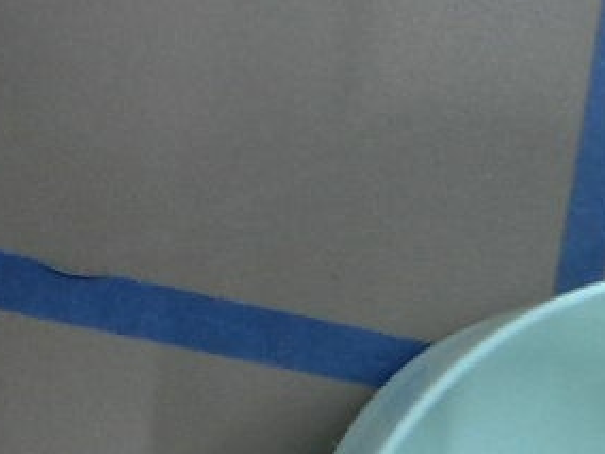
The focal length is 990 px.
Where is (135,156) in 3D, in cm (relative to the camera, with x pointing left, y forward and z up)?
(3.0, 17.8, 1.3)

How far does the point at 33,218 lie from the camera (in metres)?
0.175

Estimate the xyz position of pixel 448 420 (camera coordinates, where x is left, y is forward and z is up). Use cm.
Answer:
(-2.7, 19.0, -3.6)

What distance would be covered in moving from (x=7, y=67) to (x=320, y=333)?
2.97 inches

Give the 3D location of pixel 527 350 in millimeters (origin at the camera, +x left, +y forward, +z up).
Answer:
(-42, 192, -23)

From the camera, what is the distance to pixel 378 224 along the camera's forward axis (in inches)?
7.42

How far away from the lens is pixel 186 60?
18.0 centimetres

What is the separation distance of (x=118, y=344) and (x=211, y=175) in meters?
0.035

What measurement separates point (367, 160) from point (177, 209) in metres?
0.037

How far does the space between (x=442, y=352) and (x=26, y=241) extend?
0.076m

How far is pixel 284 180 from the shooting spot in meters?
0.184

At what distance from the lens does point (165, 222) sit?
0.589 ft

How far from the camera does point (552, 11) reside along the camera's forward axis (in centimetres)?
19.6

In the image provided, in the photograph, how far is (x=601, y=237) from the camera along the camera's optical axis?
200mm

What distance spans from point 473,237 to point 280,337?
0.042 meters

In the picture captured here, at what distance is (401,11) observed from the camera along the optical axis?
0.188 metres

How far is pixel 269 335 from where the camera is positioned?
18.5 centimetres
